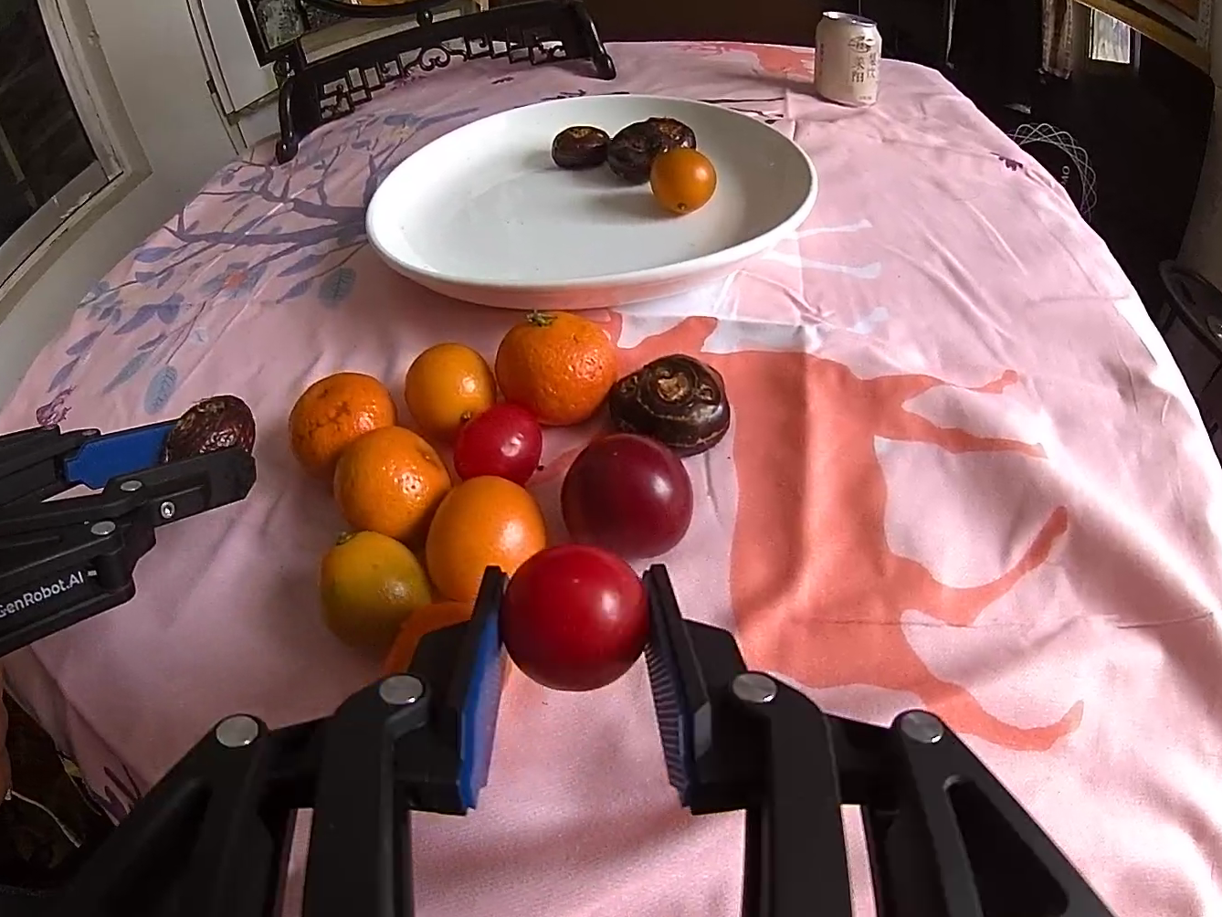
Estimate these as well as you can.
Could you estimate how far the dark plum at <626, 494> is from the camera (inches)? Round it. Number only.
6
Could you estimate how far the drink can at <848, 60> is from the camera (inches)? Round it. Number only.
15
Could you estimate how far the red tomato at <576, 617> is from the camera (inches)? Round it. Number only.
4
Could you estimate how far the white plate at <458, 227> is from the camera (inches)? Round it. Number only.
12
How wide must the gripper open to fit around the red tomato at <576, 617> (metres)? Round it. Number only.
0.03
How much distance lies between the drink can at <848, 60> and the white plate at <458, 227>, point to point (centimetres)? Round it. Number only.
39
